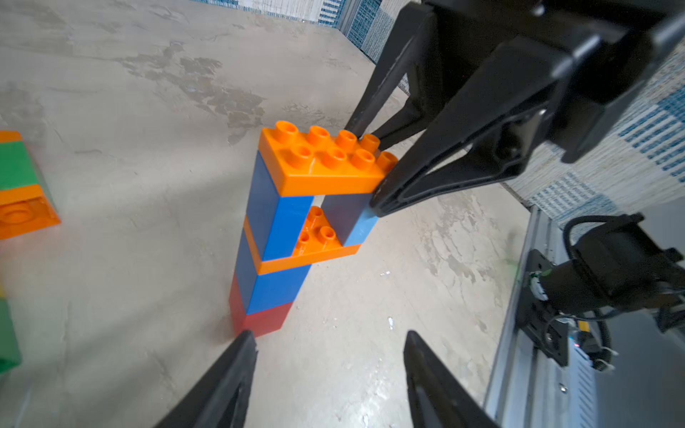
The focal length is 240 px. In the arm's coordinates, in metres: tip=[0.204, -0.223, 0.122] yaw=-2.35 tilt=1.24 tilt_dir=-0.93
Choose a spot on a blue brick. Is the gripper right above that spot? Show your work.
Blue brick: pixel (277, 216)
Where the gripper would land: (271, 385)
Gap right in the picture: about -0.032 m, after correcting for the viewing angle (in raw pixels, the point is right of the landing spot)
Gap up in the picture: about 0.034 m
Picture right, in the arm's axes = (cos(yaw), sin(yaw)) = (cos(-2.35), sin(-2.35)) = (-0.703, -0.711)
Picture up, in the arm's axes = (-sin(yaw), cos(yaw)) = (0.711, -0.703)
Move = gap right * picture right + gap up * picture up = -0.032 * (-0.703, -0.711) + 0.034 * (0.711, -0.703) = (0.047, -0.001) m
Goal = tip + move = (0.204, -0.223) + (0.047, -0.001) = (0.251, -0.224) m
Length of the move = sqrt(0.047^2 + (-0.001)^2) = 0.047 m
Lined up (within 0.02 m)? 0.047 >= 0.02, so no
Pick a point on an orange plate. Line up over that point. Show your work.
Orange plate: pixel (312, 165)
Where the gripper would land: (271, 385)
Gap right in the picture: about -0.024 m, after correcting for the viewing angle (in raw pixels, the point is right of the landing spot)
Gap up in the picture: about 0.048 m
Picture right, in the arm's axes = (cos(yaw), sin(yaw)) = (cos(-2.35), sin(-2.35)) = (-0.703, -0.711)
Picture up, in the arm's axes = (-sin(yaw), cos(yaw)) = (0.711, -0.703)
Move = gap right * picture right + gap up * picture up = -0.024 * (-0.703, -0.711) + 0.048 * (0.711, -0.703) = (0.051, -0.017) m
Goal = tip + move = (0.204, -0.223) + (0.051, -0.017) = (0.255, -0.240) m
Length of the move = sqrt(0.051^2 + (-0.017)^2) = 0.054 m
Lined up to begin with (within 0.02 m)? 0.054 >= 0.02, so no
